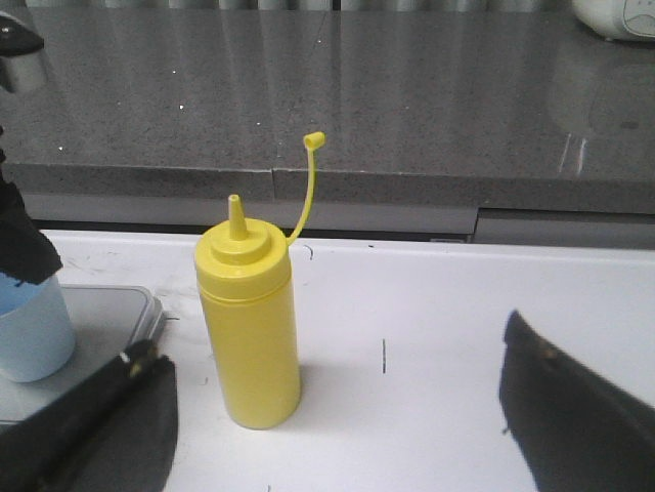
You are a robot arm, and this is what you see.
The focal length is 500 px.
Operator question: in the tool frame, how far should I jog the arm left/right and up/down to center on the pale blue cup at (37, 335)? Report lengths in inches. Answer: Left by 8.1 inches, down by 4.7 inches.
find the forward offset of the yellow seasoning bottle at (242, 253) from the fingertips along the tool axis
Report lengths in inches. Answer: 7.1 inches.
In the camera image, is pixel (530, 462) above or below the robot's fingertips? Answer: Below.
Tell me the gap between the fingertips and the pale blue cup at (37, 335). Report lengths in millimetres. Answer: 315 millimetres.
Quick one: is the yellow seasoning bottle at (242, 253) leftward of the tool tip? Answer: Yes.
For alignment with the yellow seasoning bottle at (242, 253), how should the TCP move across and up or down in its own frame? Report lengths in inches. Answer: Left by 2.1 inches, down by 1.8 inches.
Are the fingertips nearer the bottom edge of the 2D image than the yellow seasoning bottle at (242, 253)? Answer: Yes.
